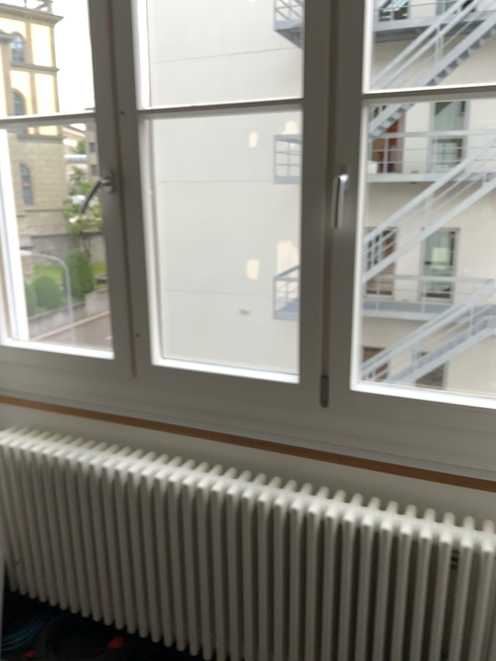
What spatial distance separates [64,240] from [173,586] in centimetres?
145

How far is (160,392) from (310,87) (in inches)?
39.1

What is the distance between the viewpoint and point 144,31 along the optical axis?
58.5 inches

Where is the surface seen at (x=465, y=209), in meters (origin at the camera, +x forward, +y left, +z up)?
(2.70, -1.06, 0.55)

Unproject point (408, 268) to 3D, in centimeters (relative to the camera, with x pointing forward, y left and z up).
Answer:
(486, -141, 48)

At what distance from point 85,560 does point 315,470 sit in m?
0.86

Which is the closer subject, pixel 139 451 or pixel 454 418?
pixel 454 418

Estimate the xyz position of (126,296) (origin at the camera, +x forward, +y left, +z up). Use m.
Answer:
(1.69, 0.37, 0.08)

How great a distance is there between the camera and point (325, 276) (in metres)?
1.45

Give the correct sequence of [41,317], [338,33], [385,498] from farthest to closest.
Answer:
[41,317] > [385,498] > [338,33]

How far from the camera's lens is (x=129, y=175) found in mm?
1592

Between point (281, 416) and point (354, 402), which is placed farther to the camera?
point (281, 416)

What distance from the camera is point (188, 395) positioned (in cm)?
172

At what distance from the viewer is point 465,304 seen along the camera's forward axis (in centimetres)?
303

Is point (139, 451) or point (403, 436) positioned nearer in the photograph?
point (403, 436)

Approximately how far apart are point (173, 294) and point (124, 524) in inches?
82.8

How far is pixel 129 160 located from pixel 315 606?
52.8 inches

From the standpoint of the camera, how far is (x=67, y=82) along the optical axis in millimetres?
2287

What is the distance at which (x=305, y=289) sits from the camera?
1.51 meters

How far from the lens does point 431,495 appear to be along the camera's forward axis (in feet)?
4.77

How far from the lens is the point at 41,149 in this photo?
2.19m

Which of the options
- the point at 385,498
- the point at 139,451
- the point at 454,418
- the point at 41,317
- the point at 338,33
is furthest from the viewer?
the point at 41,317

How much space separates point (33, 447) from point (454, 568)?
131 centimetres
